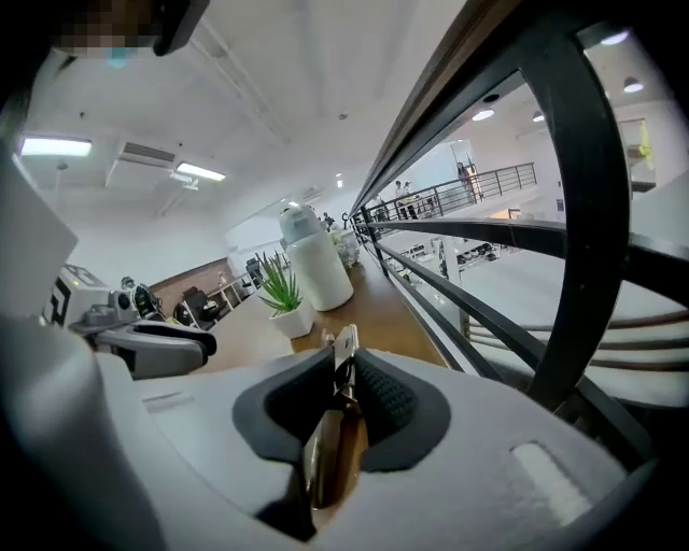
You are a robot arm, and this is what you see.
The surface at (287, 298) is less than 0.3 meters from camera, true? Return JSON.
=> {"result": true}
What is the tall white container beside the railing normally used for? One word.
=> Drinking
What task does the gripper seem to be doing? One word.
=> Grasping
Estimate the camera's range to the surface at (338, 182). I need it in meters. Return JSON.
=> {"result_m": 3.80}
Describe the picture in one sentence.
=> A wrist-style fisheye view shows dark gripper jaws around a shiny metallic object, with a small potted plant and a white bottle on a wooden surface beside a black railing in a bright indoor space.
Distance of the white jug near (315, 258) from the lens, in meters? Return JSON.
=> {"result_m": 0.24}
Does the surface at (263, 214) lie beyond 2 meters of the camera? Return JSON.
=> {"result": true}
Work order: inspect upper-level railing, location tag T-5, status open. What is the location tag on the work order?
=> The location tag is T-5.
